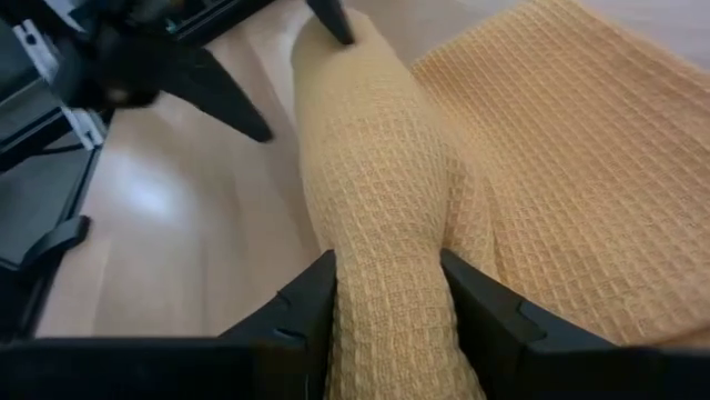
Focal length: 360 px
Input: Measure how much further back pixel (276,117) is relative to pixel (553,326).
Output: 0.101 meters.
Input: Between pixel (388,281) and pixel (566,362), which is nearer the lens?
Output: Pixel (566,362).
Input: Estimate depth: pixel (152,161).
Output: 0.164 meters.
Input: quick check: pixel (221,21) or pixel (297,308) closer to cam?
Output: Pixel (297,308).
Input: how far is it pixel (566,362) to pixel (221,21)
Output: 0.277 meters.
